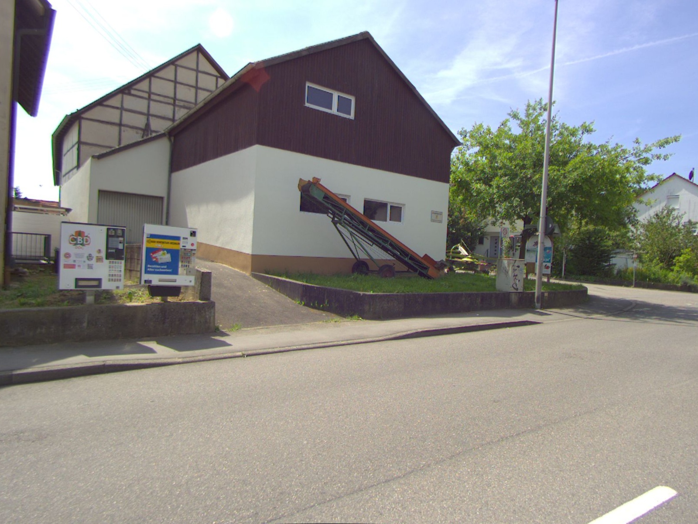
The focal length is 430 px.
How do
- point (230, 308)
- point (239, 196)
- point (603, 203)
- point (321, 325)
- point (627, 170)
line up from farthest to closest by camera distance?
point (627, 170) → point (603, 203) → point (239, 196) → point (230, 308) → point (321, 325)

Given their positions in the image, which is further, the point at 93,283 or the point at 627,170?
the point at 627,170

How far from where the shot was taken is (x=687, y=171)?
50.4 metres

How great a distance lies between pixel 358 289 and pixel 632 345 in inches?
222

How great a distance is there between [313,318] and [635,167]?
1360 centimetres

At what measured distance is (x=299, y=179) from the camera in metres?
12.6

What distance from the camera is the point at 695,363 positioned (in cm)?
702

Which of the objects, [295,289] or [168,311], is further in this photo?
[295,289]

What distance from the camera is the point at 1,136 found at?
8.61 metres

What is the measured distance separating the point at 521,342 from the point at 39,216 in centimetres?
1855

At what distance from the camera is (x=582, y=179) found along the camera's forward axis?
687 inches

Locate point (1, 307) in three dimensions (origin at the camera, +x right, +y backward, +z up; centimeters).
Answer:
(-518, -618, -65)

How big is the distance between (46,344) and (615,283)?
30.9 m

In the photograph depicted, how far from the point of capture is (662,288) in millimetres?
26412

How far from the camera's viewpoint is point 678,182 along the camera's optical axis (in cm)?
4735

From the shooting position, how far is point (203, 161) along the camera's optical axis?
15.3m

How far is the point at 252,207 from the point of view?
500 inches

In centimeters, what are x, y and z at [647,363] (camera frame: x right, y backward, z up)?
(467, -696, -153)

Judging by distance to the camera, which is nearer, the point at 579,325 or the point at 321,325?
the point at 321,325

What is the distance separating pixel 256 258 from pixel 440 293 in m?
5.43

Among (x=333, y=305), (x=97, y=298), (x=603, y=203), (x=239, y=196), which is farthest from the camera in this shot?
(x=603, y=203)

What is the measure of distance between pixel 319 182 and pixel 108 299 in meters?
6.57

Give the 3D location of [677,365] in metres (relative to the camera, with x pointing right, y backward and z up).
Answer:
(5.01, -6.79, -1.52)
